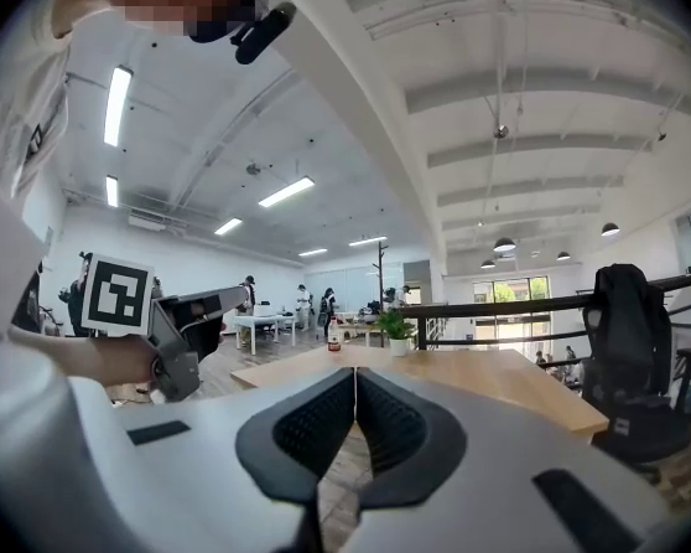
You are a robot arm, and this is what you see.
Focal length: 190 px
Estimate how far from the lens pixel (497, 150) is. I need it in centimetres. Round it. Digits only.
248
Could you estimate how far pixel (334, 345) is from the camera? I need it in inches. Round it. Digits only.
40
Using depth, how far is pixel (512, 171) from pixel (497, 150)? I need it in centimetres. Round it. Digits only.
97
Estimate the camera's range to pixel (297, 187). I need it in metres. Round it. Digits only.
2.76
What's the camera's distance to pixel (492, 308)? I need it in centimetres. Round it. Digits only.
102
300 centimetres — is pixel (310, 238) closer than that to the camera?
Nope
